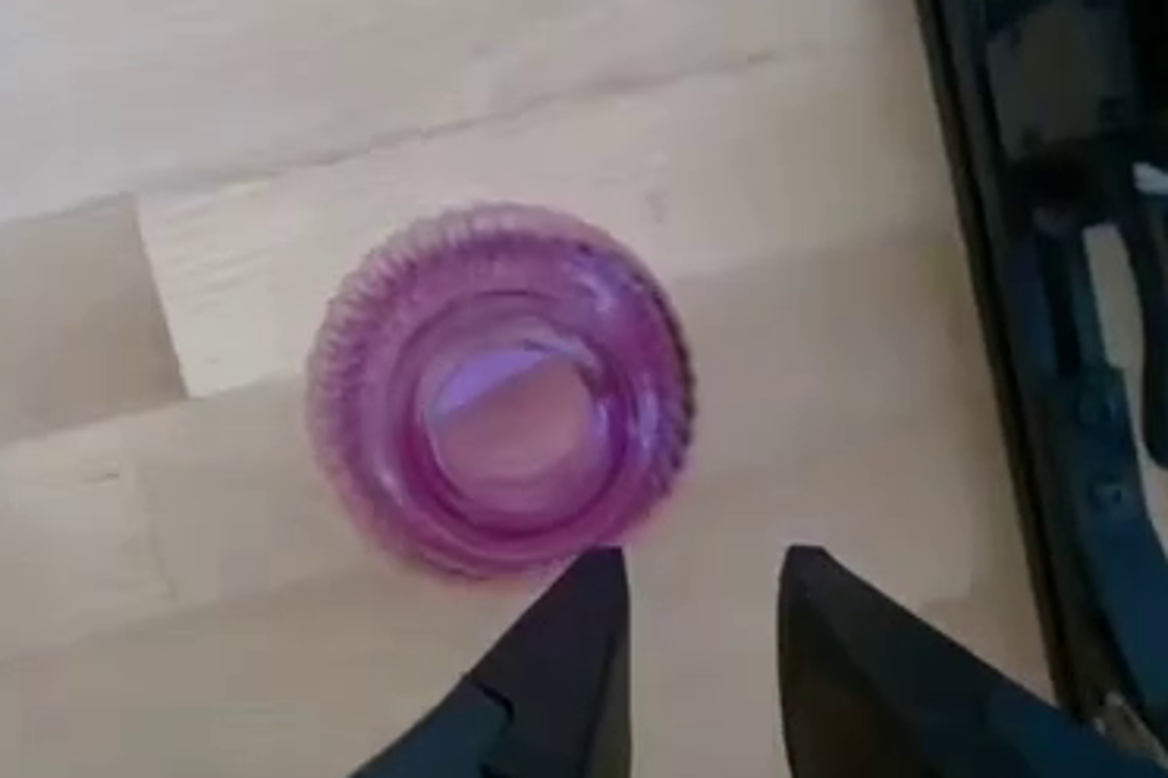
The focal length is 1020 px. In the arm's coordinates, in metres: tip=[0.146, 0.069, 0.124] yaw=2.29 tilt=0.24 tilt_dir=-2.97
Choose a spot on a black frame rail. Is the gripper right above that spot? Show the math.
Black frame rail: pixel (1094, 481)
Where the gripper would land: (587, 406)
Offset right in the image ≈ 0.119 m
Offset up in the image ≈ -0.016 m
Image right, in the arm's axes = (cos(yaw), sin(yaw)) = (cos(2.29), sin(2.29)) = (-0.659, 0.752)
Image up, in the arm's axes = (-sin(yaw), cos(yaw)) = (-0.752, -0.659)
Move = offset right · image right + offset up · image up = 0.119 · (-0.659, 0.752) + (-0.016) · (-0.752, -0.659) = (-0.066, 0.100) m
Goal = tip + move = (0.146, 0.069) + (-0.066, 0.100) = (0.080, 0.169) m
Length of the move = √((-0.066)² + 0.100²) = 0.120 m
Lined up (within 0.02 m)? 0.120 ≥ 0.02, so no
